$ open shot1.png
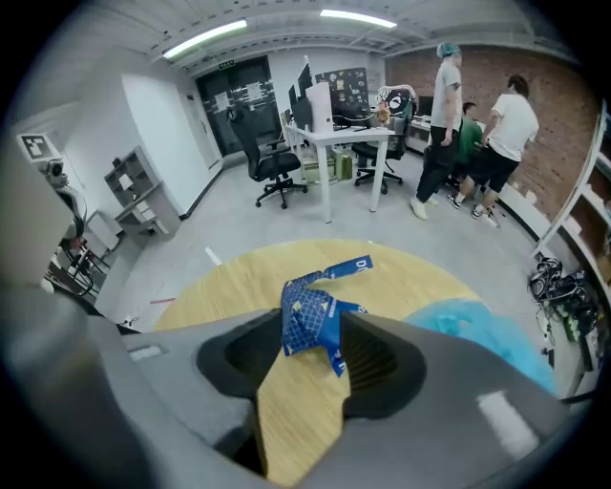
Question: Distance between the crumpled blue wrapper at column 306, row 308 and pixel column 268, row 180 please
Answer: 8.2 feet

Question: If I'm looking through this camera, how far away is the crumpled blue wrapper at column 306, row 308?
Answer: 0.5 feet

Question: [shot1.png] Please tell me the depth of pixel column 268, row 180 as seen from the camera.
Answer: 7.6 feet

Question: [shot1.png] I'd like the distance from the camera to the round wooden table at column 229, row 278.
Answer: 0.7 feet

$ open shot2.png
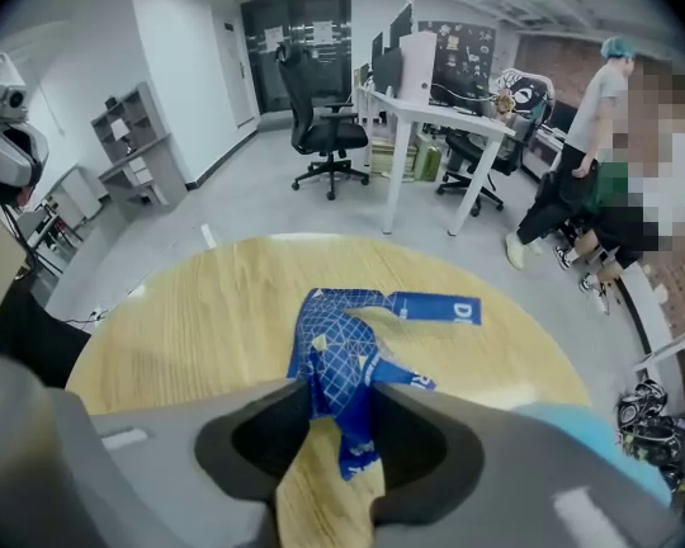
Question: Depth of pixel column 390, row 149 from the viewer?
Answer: 5.3 feet

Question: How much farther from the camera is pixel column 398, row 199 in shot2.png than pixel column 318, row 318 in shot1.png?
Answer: 4.6 feet

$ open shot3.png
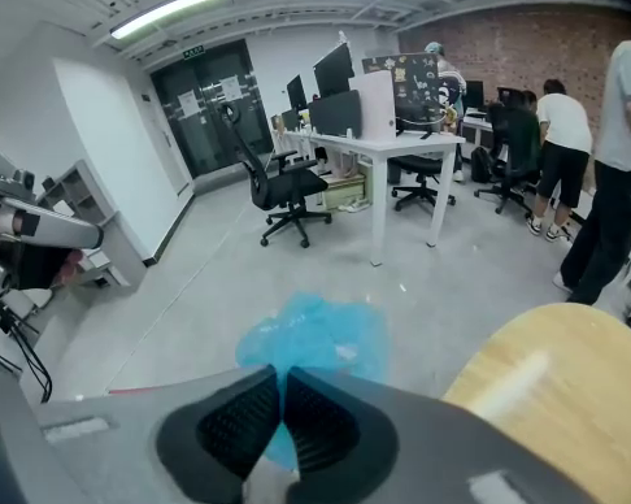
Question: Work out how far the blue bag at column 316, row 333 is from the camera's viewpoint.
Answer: 0.4 feet

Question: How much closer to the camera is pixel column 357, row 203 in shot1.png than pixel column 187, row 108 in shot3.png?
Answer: 4.3 feet

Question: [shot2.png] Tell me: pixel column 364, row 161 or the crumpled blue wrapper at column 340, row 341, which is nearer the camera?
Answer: the crumpled blue wrapper at column 340, row 341

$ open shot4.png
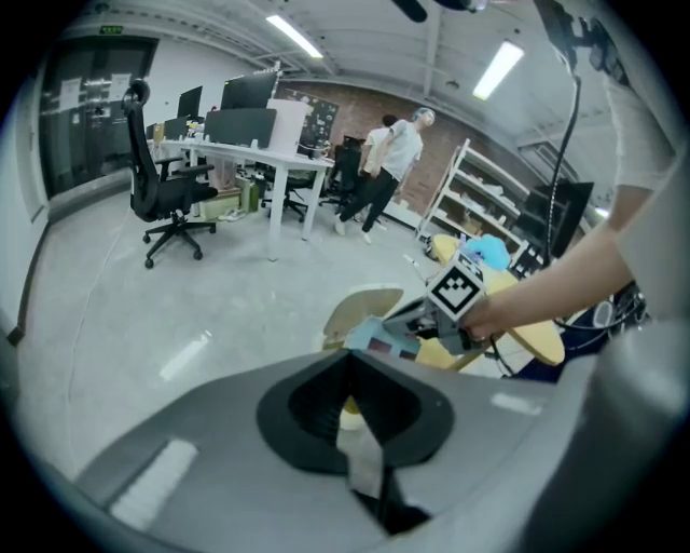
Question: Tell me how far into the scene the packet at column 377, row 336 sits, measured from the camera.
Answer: 1.0 feet

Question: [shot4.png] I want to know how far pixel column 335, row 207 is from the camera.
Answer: 9.5 feet

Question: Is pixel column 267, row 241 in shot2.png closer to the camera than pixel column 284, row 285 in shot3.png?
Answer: yep

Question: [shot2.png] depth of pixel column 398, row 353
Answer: 0.4 feet

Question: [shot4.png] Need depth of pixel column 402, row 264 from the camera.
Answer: 6.3 feet

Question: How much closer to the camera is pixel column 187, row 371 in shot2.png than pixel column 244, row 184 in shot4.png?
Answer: 4.5 feet

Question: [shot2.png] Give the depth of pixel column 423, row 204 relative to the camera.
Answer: 4.9 feet

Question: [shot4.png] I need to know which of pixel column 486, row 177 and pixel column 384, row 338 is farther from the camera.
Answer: pixel column 486, row 177

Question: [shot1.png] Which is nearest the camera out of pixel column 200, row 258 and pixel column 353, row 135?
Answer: pixel column 353, row 135

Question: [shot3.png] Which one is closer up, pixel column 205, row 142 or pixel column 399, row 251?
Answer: pixel column 399, row 251

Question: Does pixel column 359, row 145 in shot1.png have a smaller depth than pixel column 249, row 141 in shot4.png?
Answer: nope

